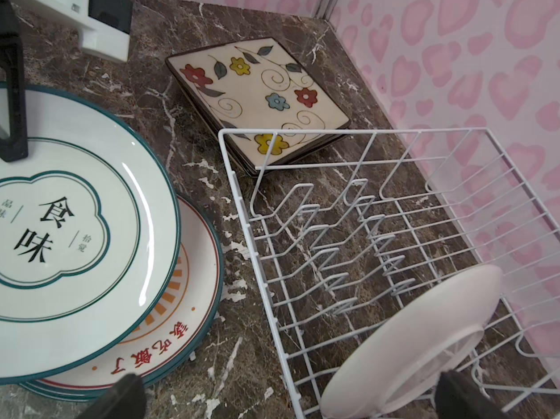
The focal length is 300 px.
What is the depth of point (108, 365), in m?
0.255
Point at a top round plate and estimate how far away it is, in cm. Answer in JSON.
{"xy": [19, 262], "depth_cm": 22.2}
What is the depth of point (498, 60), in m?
0.465
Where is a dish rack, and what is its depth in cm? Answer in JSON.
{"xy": [412, 204], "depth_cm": 51.7}
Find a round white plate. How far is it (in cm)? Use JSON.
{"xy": [430, 334], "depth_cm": 21.8}
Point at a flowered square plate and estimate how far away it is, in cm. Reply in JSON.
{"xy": [248, 86], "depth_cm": 46.1}
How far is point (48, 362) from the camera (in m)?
0.213
